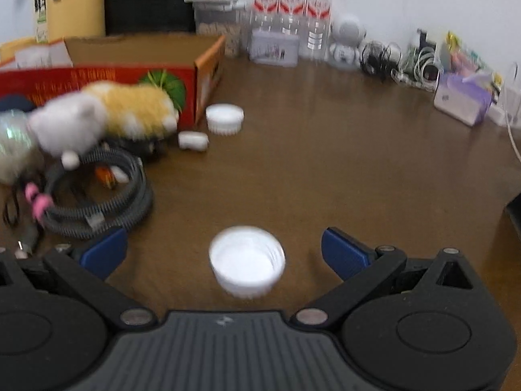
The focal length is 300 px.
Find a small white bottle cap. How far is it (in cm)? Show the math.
Pixel: (223, 117)
Edge pixels: (207, 119), (243, 119)
Size in pixels = 243 - 207 = 36 px
Physical size ~ 3.8 cm
Distance from the camera = focal length * physical size / size in pixels = 300 * 3.8 / 36 = 31.7 cm
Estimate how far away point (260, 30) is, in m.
0.623
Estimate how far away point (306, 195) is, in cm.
23.3
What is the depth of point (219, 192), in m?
0.232
